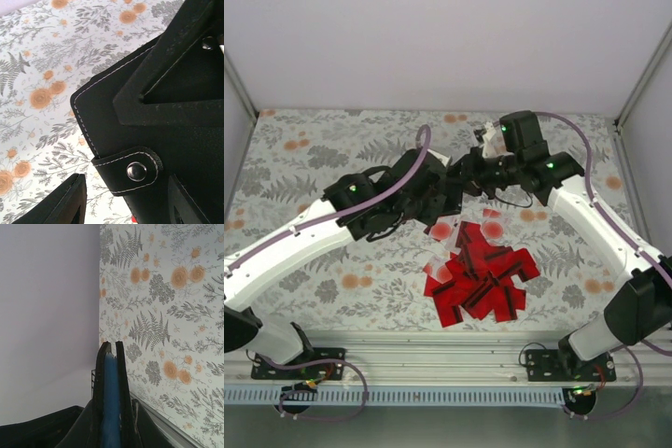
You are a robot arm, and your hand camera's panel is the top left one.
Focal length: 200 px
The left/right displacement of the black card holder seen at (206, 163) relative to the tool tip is 0.03 metres to the right.
